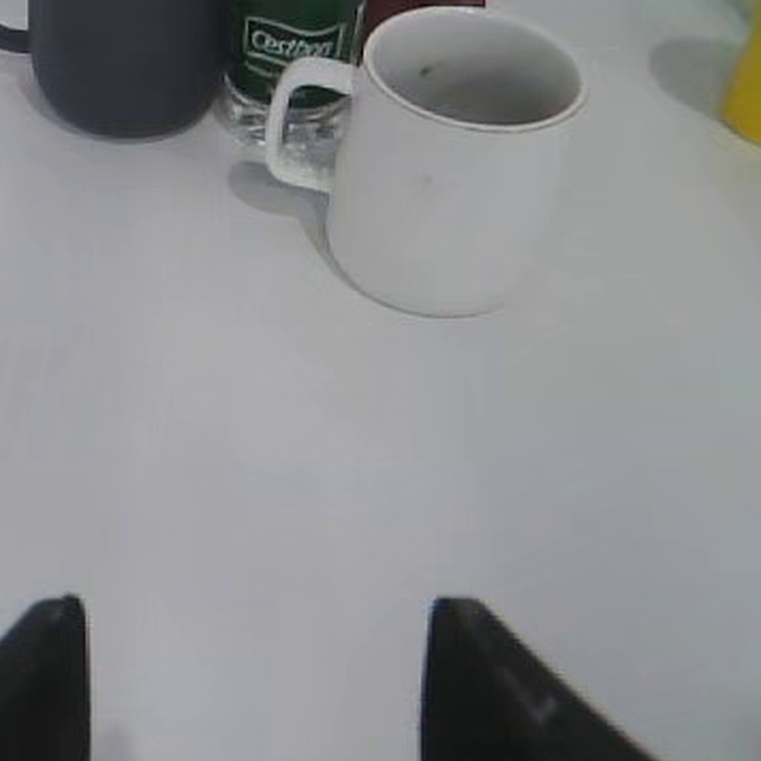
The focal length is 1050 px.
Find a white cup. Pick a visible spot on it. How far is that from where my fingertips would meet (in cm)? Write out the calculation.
Where the fingertips would meet: at (255, 700), depth ≈ 12.0 cm
White cup: at (441, 182), depth ≈ 37.1 cm
Forward = object depth − fingertip depth = 37.1 − 12.0 = 25.1 cm
Right of the fingertips ≈ 7.1 cm
Down from the fingertips ≈ -10.8 cm
Total distance = √(forward² + right² + down²) = √(25.1² + 7.1² + (-10.8)²) = 28.2 cm
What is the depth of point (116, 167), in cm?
46.8
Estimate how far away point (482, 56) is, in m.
0.419
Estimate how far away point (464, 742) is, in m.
0.101
